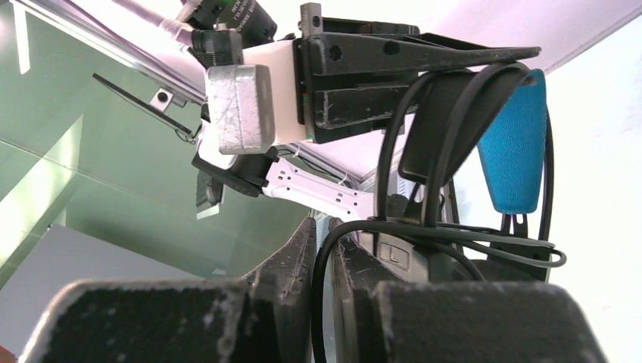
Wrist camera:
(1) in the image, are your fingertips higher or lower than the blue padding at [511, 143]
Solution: lower
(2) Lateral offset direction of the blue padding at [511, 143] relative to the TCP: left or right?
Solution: right
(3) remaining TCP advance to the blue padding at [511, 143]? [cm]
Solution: 8.5
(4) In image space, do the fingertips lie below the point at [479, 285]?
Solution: no
